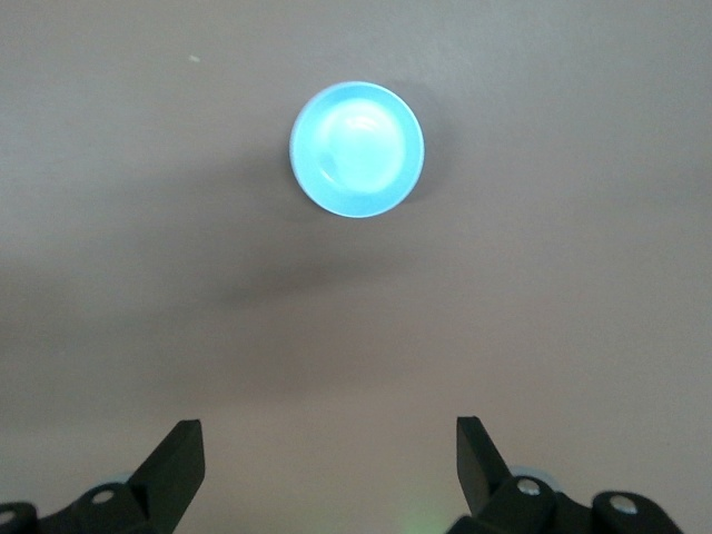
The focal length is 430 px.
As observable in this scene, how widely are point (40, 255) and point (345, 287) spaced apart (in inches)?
13.67

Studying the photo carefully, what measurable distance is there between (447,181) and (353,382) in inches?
10.37

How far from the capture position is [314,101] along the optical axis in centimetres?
39.2

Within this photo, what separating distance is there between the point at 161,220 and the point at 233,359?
7.22 inches

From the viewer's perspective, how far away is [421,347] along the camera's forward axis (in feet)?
1.67

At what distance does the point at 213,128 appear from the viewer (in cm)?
42.9

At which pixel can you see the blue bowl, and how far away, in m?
(356, 149), 0.429 m

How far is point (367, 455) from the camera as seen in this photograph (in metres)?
0.57

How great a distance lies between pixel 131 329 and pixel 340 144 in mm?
333

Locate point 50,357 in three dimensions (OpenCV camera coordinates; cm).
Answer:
(-38.3, 11.1, 53.0)

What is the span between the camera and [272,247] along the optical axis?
0.47 meters

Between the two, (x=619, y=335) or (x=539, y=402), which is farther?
(x=539, y=402)

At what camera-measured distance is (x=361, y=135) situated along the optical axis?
1.389 ft

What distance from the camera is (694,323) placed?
488mm

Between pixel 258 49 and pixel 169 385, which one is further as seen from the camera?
pixel 169 385

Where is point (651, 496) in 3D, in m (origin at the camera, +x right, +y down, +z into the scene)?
(0.398, 0.310, 0.580)

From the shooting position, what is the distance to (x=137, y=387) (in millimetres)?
541

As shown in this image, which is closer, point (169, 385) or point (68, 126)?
point (68, 126)
